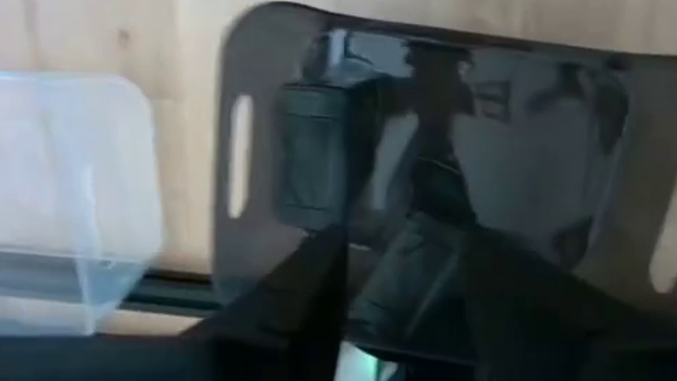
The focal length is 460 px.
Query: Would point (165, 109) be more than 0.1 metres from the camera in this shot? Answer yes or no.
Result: Yes.
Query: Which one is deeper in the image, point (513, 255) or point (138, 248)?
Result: It would be point (138, 248).
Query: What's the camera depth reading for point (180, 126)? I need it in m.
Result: Its depth is about 0.274 metres.
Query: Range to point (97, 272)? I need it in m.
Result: It's about 0.308 metres away.
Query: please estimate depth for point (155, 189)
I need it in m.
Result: It's 0.289 metres away.
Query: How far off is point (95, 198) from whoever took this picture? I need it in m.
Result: Around 0.299 metres.
